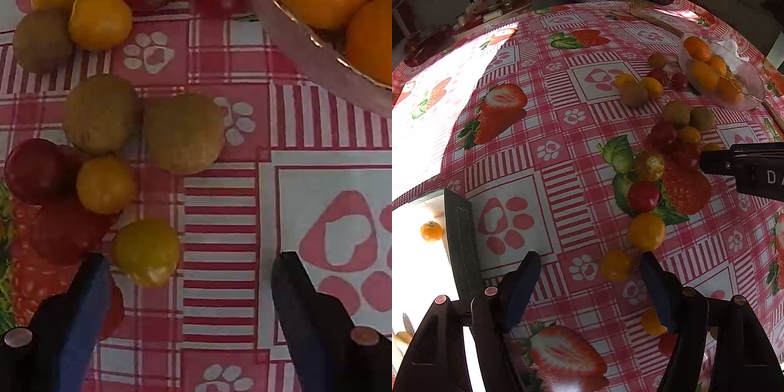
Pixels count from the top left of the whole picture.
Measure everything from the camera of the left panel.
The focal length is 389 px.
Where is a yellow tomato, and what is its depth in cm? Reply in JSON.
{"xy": [147, 251], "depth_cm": 11.5}
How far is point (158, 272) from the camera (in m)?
0.12
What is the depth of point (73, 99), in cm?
12.3
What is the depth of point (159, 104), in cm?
12.1
